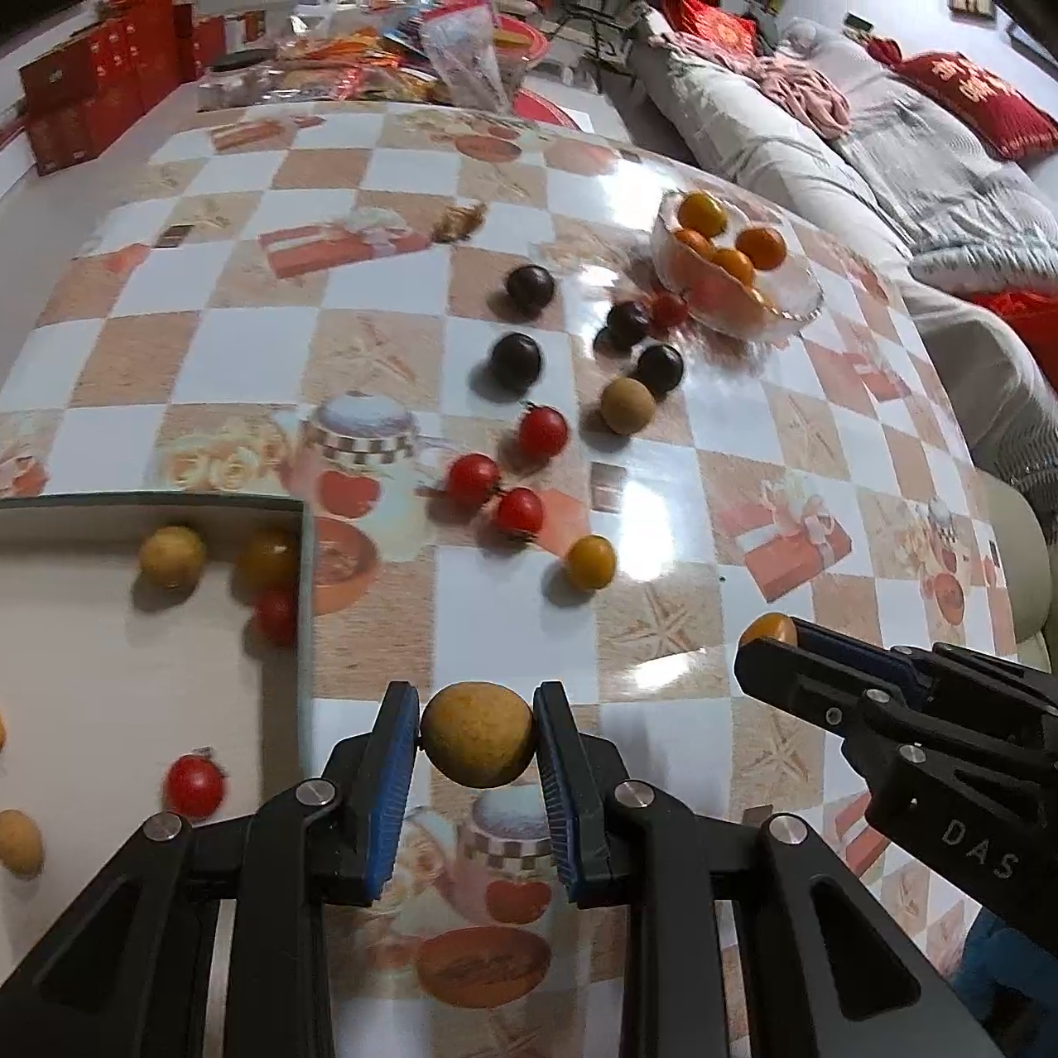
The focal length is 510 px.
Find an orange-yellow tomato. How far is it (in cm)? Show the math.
Position in the image: (589, 561)
Edge pixels: (590, 534), (590, 592)
Span in pixels = 592 - 534 = 58 px
Real span: about 2.3 cm
Distance = focal length * real span / span in pixels = 510 * 2.3 / 58 = 20.2 cm
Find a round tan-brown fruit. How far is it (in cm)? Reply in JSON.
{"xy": [478, 733], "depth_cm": 10.6}
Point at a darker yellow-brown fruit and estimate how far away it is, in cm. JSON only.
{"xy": [269, 557], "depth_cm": 17.1}
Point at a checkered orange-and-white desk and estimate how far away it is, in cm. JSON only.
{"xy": [240, 330], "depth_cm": 22.2}
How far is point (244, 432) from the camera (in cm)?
20.6
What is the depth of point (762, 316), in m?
0.24
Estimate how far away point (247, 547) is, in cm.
17.3
